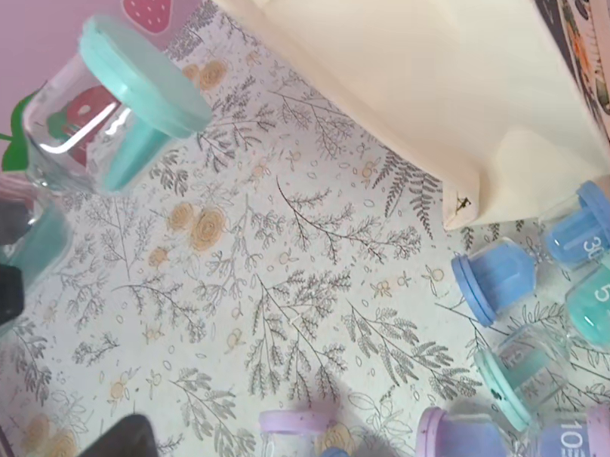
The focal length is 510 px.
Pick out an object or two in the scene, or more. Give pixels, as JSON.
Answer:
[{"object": "held hourglass", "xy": [111, 115]}]

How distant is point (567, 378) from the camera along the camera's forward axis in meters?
0.287

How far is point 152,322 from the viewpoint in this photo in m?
0.490

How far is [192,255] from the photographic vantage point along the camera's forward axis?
0.495m

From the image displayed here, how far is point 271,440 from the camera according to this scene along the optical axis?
386 mm

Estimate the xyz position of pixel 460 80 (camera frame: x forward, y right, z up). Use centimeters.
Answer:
(25.9, 8.5, 7.5)

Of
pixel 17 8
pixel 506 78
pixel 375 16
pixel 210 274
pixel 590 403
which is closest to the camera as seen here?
pixel 375 16

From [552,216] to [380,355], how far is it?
0.146 m

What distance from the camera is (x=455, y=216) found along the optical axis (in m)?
0.357

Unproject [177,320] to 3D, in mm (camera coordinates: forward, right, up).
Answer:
(474, -102, -69)

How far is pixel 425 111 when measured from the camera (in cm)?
26.6

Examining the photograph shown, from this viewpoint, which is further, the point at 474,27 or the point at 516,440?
the point at 516,440

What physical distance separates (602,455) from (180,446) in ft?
0.995

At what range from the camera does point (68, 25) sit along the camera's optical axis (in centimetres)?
65.2

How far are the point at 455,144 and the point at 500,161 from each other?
4.5 cm

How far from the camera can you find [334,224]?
0.421 metres

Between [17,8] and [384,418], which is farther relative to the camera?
[17,8]

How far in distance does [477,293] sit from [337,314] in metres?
0.123
